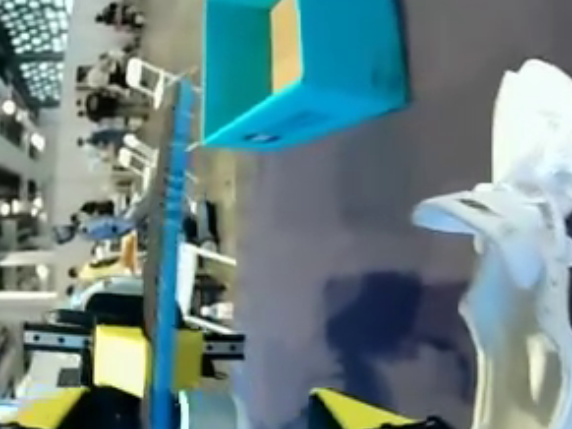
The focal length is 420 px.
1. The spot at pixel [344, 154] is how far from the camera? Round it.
Approximately 57 centimetres
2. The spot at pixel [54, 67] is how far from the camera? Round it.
Approximately 624 centimetres
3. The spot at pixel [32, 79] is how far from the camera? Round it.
Approximately 615 centimetres
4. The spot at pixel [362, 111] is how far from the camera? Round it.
Approximately 48 centimetres
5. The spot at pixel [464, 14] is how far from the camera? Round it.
Approximately 36 centimetres
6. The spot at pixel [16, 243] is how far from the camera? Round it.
Approximately 593 centimetres
